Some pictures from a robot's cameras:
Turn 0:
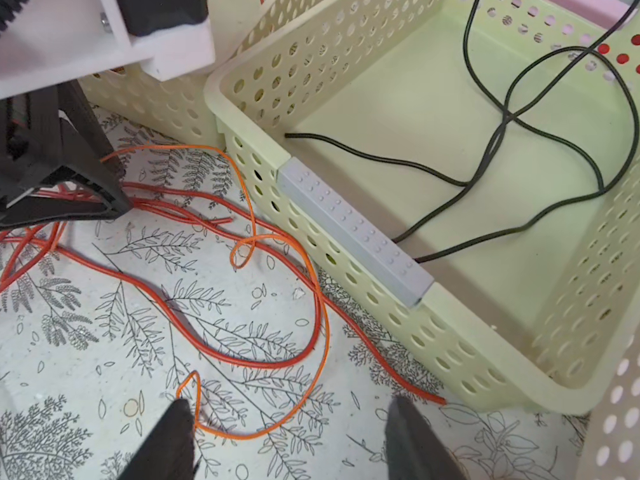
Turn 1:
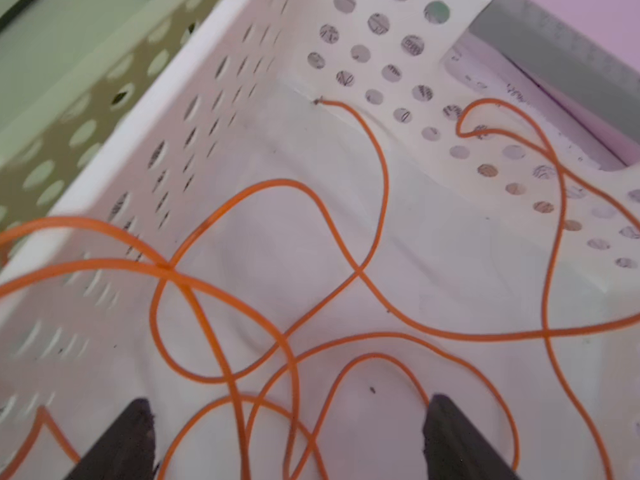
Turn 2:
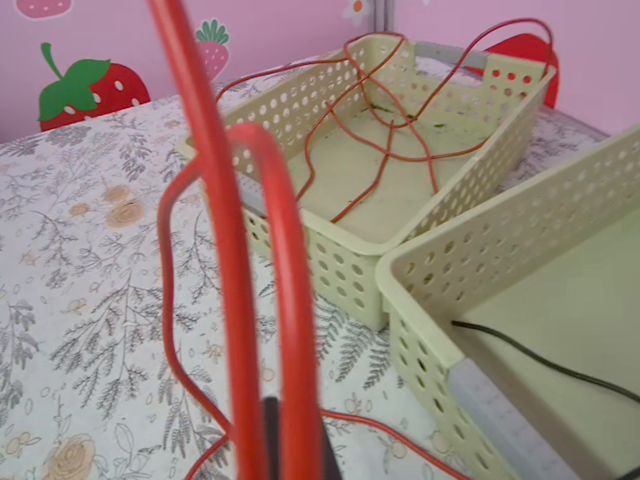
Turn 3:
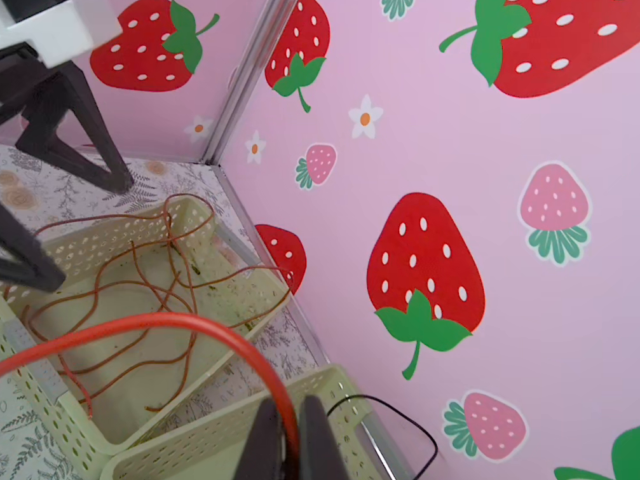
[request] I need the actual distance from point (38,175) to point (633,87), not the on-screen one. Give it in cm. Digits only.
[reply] 73.5
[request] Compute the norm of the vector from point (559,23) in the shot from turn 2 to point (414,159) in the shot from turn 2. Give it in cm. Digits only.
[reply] 24.5
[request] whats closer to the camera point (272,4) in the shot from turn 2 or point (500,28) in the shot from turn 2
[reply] point (500,28) in the shot from turn 2
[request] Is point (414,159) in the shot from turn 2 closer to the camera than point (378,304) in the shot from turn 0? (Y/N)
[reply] N.
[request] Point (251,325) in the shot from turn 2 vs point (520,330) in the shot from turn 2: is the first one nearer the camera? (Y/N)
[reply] Y.
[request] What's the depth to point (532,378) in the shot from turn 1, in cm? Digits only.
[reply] 19.7
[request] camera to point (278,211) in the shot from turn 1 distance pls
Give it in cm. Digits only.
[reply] 17.6
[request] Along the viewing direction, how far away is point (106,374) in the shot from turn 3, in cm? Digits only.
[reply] 46.6
